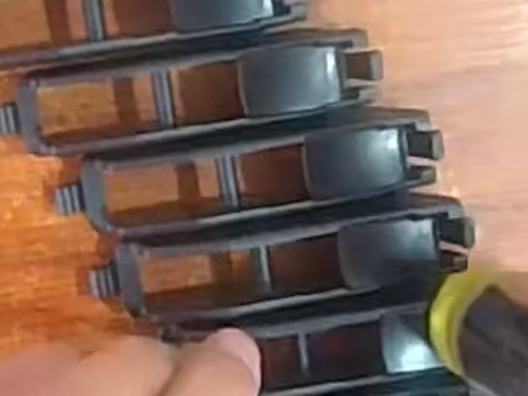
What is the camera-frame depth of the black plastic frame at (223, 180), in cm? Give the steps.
Opposite edges: (54, 205), (441, 138)
Real span across the line of sight ≈ 8.0 cm
Span in the image = √((441 - 54)² + (205 - 138)²) = 393 px
Focal length ≈ 1040 px
Depth = focal length × real span / span in the image = 1040 × 8.0 / 393 = 21.2 cm
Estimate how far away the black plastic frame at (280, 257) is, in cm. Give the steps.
Opposite edges: (92, 293), (474, 229)
Real span across the line of sight ≈ 8.0 cm
Span in the image = √((474 - 92)² + (293 - 229)²) = 387 px
Depth = focal length × real span / span in the image = 1040 × 8.0 / 387 = 21.5 cm
